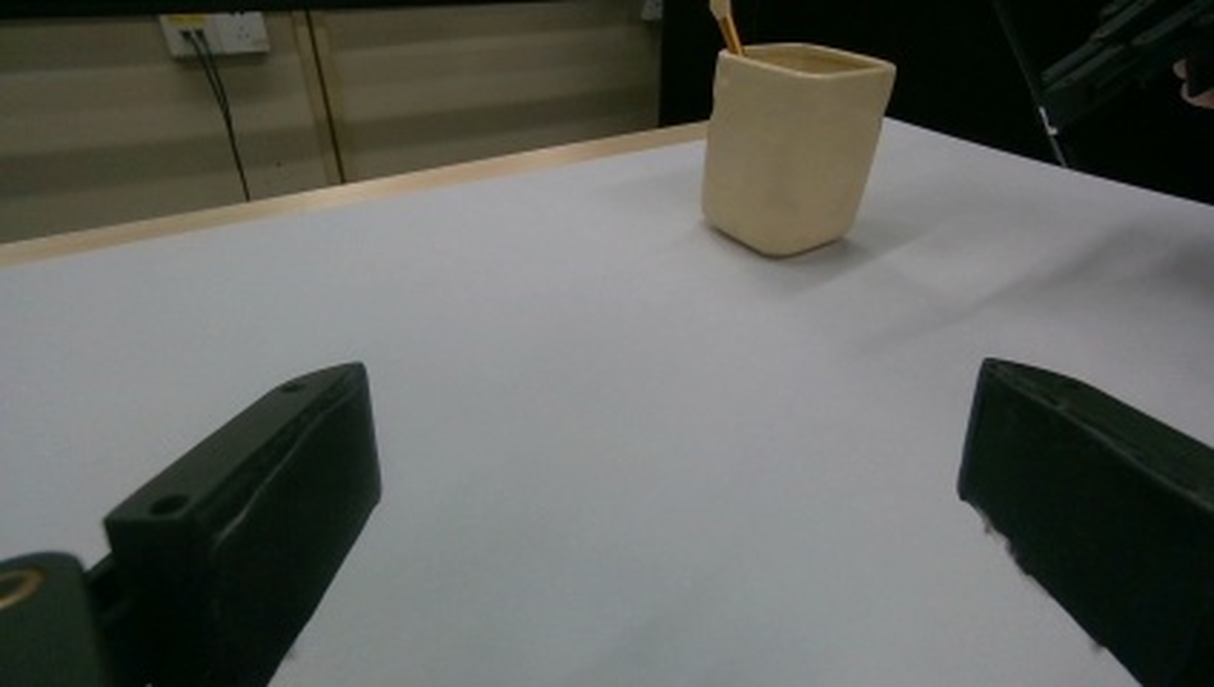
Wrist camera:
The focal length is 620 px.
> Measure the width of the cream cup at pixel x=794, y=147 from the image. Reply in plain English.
It measures about 4.0 in.
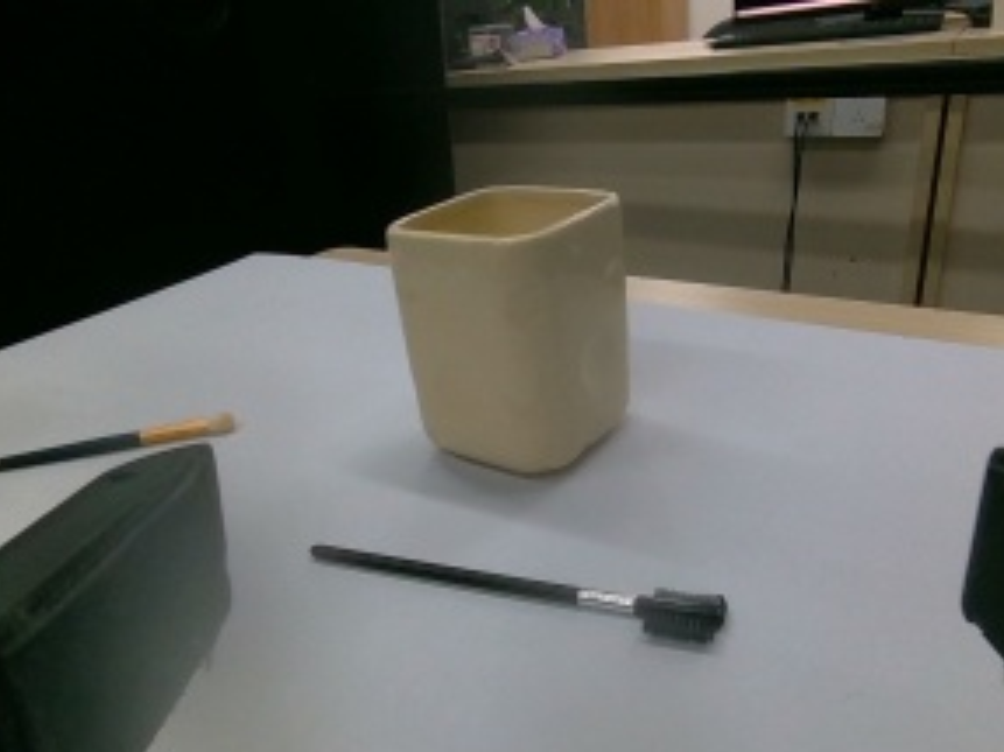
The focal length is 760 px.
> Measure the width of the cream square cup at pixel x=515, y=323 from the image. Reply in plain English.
It measures about 3.7 in.
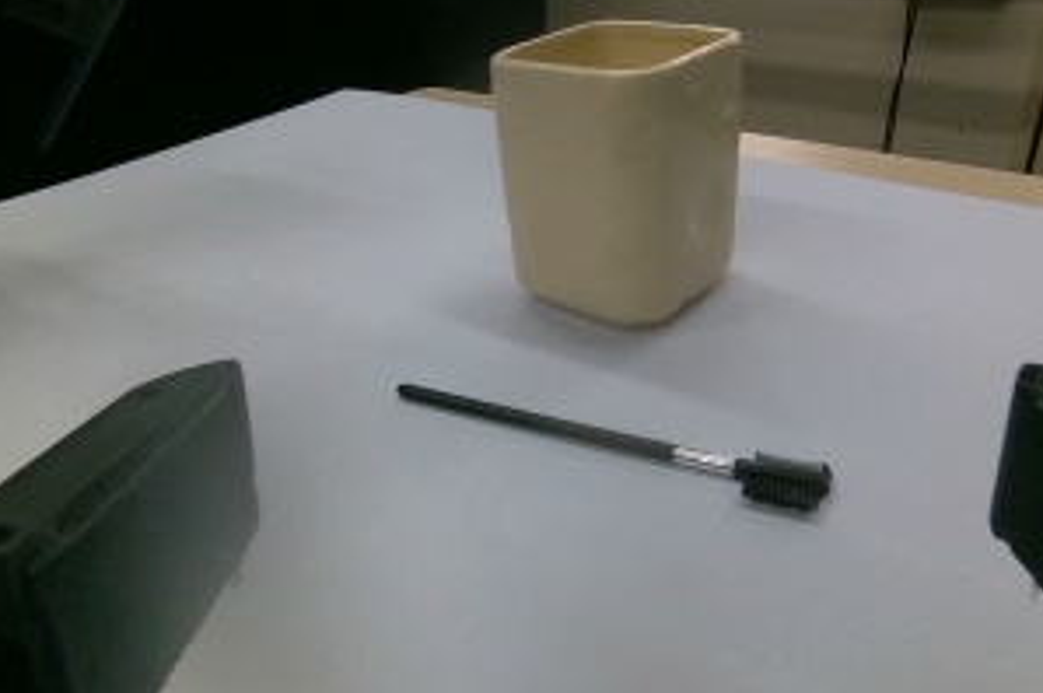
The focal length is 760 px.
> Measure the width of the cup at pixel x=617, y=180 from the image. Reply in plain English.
It measures about 3.9 in.
